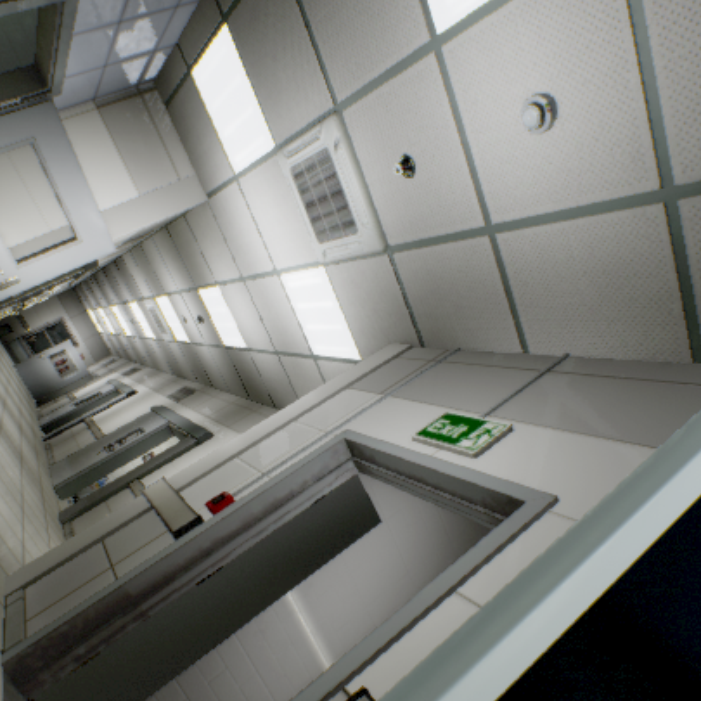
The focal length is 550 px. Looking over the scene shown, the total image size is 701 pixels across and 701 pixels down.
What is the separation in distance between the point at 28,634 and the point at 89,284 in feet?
55.0

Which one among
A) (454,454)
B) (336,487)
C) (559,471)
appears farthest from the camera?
(336,487)

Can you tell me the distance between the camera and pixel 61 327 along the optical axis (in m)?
21.7

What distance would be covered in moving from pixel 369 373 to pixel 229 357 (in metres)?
4.95

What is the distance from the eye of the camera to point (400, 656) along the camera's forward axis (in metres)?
1.69

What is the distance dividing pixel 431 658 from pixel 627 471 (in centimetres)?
170

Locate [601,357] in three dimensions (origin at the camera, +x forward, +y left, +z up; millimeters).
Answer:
(3120, -1350, -58)

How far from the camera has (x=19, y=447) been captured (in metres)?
7.58

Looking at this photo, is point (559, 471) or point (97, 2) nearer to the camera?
point (559, 471)

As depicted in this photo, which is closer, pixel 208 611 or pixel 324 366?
pixel 208 611

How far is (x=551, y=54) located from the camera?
2.63m

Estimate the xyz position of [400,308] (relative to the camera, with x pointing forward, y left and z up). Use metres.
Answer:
(4.40, -0.38, 0.30)

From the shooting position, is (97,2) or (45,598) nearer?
(45,598)

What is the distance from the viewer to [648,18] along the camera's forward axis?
2283 millimetres

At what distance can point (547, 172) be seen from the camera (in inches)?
114

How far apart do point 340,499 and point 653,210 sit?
218 centimetres

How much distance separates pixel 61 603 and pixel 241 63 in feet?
13.6

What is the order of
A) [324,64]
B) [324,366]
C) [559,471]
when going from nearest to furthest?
[559,471] < [324,64] < [324,366]

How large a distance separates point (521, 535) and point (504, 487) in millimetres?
292

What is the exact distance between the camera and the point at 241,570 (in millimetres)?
3006

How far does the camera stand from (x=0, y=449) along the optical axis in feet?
19.5

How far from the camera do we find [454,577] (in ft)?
6.26

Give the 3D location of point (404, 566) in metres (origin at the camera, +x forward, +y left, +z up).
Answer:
(4.66, -0.46, -1.88)
